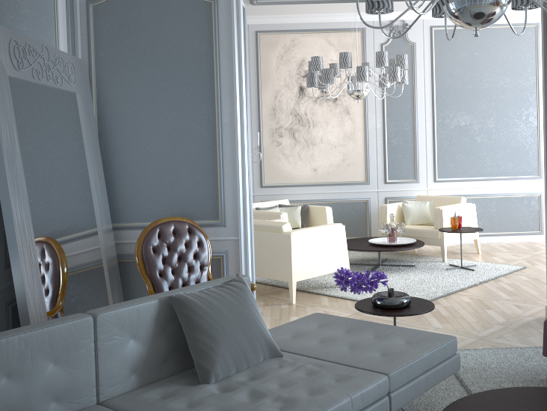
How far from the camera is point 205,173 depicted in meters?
4.19

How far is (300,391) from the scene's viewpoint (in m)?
2.40

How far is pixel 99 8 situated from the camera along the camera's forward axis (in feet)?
13.5

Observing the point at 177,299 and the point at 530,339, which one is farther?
the point at 530,339

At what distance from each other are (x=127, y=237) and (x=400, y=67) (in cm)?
322

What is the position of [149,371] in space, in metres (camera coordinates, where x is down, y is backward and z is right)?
(0.62, -2.55, -0.47)

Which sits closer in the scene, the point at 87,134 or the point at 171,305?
the point at 171,305

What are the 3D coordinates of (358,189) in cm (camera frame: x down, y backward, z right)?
(-19, -782, 100)

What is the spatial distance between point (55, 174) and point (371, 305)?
173 centimetres

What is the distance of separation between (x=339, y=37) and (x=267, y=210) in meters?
2.26

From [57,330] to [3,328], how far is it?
2.81ft

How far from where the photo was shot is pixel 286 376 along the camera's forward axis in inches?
101

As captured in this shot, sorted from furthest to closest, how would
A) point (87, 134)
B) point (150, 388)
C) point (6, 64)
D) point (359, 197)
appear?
1. point (359, 197)
2. point (87, 134)
3. point (6, 64)
4. point (150, 388)

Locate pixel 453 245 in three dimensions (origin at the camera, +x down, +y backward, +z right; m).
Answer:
(0.47, -7.73, 2.10)

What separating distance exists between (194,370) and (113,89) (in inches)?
84.3

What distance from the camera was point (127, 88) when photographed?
4.15 meters

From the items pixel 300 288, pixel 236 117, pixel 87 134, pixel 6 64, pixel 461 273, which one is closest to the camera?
pixel 6 64

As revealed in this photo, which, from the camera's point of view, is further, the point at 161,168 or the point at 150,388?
the point at 161,168

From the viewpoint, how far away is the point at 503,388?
2.69 m

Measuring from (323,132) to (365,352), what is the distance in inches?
204

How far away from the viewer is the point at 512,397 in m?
2.59

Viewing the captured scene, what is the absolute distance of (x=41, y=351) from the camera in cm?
221

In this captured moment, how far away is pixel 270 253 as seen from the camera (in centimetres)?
539
